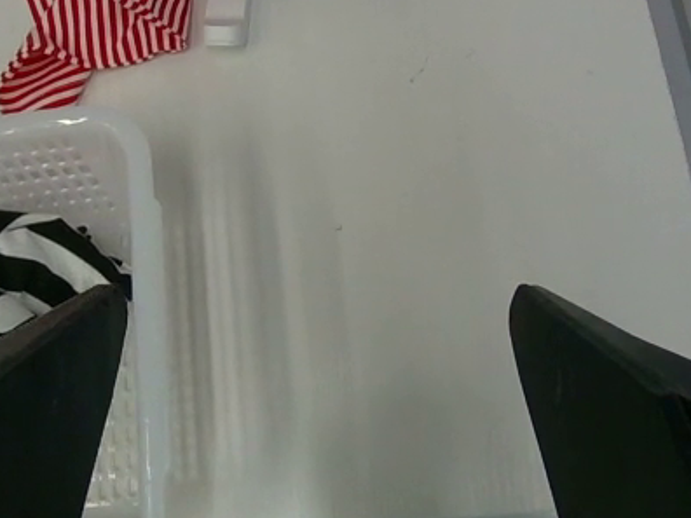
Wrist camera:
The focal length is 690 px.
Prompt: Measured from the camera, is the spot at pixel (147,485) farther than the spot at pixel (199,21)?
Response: nope

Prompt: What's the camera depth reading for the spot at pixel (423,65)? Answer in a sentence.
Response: In camera coordinates, the spot at pixel (423,65) has a depth of 48.4cm.

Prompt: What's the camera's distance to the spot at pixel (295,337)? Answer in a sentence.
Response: The spot at pixel (295,337) lies at roughly 44.7cm from the camera.

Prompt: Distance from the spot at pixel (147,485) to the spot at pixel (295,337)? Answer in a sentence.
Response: The direct distance between the spot at pixel (295,337) and the spot at pixel (147,485) works out to 14.4cm.

